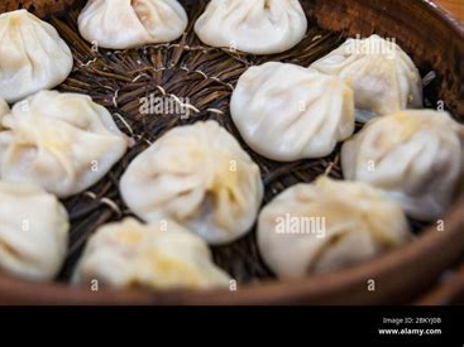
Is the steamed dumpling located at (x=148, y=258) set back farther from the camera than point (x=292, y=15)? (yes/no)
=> No.
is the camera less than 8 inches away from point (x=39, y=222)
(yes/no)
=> No.
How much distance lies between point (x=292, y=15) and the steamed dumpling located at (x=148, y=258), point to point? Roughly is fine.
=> About 7 inches apart.
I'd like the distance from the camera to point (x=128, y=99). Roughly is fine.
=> Depth: 17 inches.
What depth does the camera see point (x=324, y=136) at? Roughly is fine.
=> 16 inches or so.
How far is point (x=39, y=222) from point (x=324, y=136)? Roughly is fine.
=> Approximately 5 inches.
